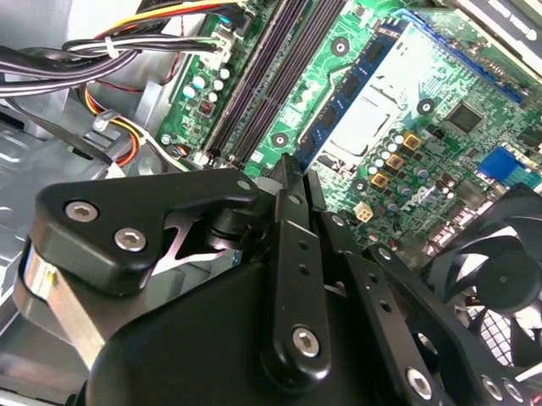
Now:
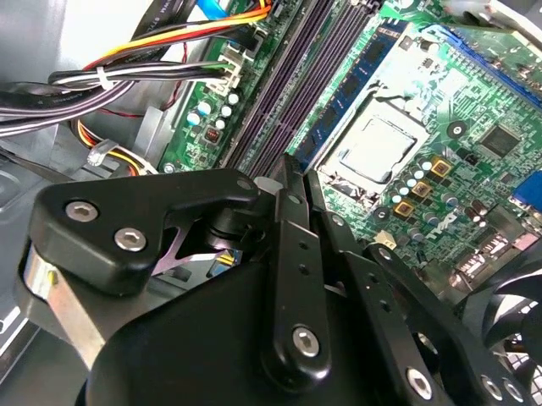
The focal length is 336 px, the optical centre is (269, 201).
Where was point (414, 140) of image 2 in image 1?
[387, 116]
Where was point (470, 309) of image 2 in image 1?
[436, 268]
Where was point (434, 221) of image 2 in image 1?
[408, 192]
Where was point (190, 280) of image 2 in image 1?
hidden
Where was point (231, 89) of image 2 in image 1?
[223, 64]
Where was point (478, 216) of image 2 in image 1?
[446, 188]
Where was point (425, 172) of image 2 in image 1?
[398, 145]
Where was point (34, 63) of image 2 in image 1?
[45, 40]
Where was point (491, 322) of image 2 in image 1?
[454, 280]
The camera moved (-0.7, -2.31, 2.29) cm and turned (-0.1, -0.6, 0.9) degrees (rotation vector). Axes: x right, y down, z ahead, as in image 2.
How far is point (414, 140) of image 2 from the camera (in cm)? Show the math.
Same point in image 1: (387, 116)
Lens distortion: small
With the camera's turn undone = (387, 116) rotated by (0.1, 0.6, -0.9) degrees = (390, 113)
Disparity in y = 113 - 140 = -27 px
Pixels from centre = 113 - 201 = -88 px
Depth = (focal length * move down - pixels from centre * move ahead) / disparity = (336 * (-2.31) - (-88) * 2.29) / (-27) = (-776.16 - (-201.52)) / (-27) = -574.64 / (-27) = 21.3 cm
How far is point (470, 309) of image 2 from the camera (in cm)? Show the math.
Same point in image 1: (436, 268)
Lens distortion: small
With the camera's turn undone = (436, 268) rotated by (0.1, 0.6, -0.9) degrees = (441, 265)
Disparity in y = 265 - 309 = -44 px
Pixels from centre = 265 - 201 = 64 px
Depth = (focal length * move down - pixels from centre * move ahead) / disparity = (336 * (-2.31) - 64 * 2.29) / (-44) = (-776.16 - 146.56) / (-44) = -922.72 / (-44) = 21.0 cm
